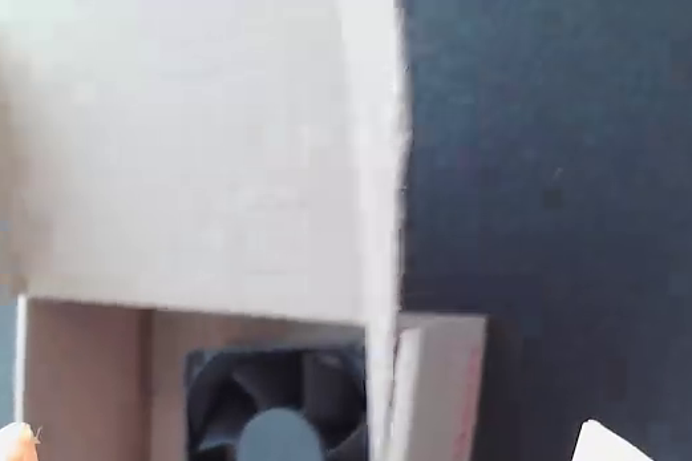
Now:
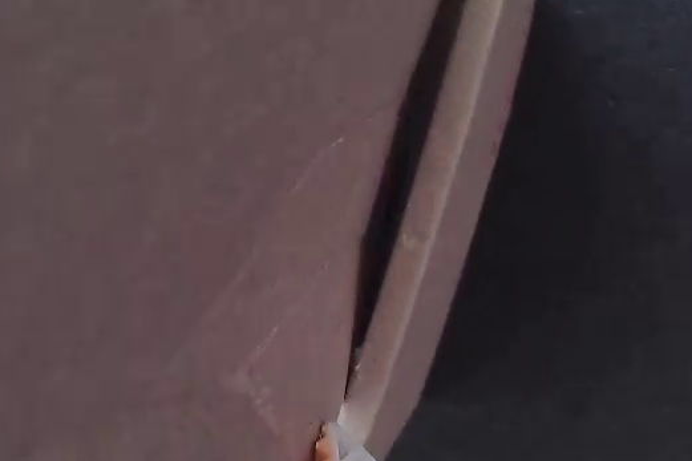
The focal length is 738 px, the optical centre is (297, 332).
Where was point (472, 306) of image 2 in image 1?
out of view
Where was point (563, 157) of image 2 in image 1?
out of view
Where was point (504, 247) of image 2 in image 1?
out of view
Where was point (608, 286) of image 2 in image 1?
out of view
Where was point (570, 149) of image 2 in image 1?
out of view
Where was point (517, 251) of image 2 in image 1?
out of view
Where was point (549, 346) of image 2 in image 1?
out of view
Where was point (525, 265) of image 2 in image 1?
out of view
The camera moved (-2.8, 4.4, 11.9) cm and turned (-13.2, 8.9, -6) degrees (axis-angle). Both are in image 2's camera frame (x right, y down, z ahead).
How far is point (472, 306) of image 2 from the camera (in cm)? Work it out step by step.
In image 1: out of view, so can't triangulate
Depth: about 20.0 cm
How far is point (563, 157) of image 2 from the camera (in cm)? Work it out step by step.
In image 1: out of view, so can't triangulate
Depth: about 18.3 cm
